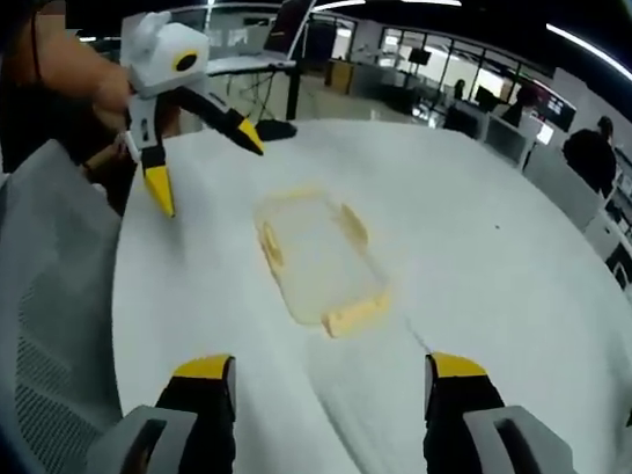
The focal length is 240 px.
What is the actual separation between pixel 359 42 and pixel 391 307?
223.50 inches

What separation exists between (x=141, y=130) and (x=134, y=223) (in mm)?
142

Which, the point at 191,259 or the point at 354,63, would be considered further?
the point at 354,63

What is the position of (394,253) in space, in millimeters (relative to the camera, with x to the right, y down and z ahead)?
(95, 20, 288)

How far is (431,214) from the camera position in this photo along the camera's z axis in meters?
0.36

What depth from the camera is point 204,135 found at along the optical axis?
1.585 ft

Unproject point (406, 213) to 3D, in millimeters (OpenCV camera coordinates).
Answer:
(137, -35, 352)

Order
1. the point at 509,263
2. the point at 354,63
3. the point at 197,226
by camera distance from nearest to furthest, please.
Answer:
the point at 197,226 < the point at 509,263 < the point at 354,63

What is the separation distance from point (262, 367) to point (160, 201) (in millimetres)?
169

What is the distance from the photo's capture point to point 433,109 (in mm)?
3724

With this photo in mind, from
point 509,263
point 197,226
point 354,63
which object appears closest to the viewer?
point 197,226

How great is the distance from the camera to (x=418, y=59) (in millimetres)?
3396

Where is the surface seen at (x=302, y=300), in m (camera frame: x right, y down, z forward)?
(-0.013, 0.060, 0.225)

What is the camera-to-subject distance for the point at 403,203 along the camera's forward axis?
373 millimetres

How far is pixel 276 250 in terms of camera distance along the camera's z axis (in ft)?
0.75

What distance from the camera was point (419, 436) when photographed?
5.42 inches

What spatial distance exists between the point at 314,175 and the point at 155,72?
288 mm

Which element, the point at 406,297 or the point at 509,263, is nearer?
the point at 406,297

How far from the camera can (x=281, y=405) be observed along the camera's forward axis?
15.4 cm

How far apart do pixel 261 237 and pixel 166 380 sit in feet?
0.61

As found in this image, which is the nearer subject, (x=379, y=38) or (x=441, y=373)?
(x=441, y=373)

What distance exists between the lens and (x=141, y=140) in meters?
0.18

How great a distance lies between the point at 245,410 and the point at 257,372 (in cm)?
3.4
